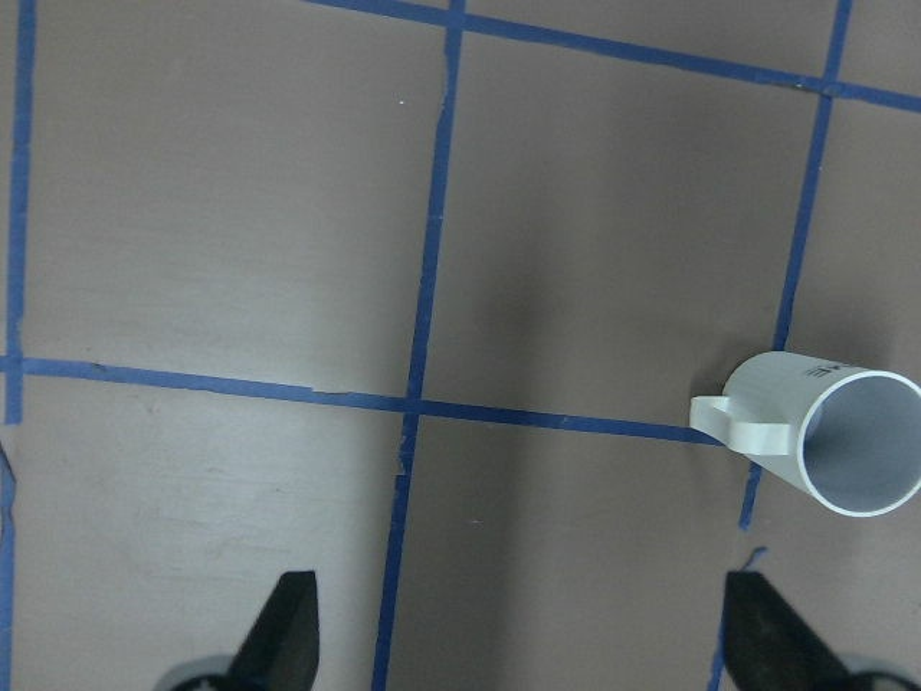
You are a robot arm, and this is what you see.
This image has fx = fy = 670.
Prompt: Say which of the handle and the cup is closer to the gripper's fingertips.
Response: The handle

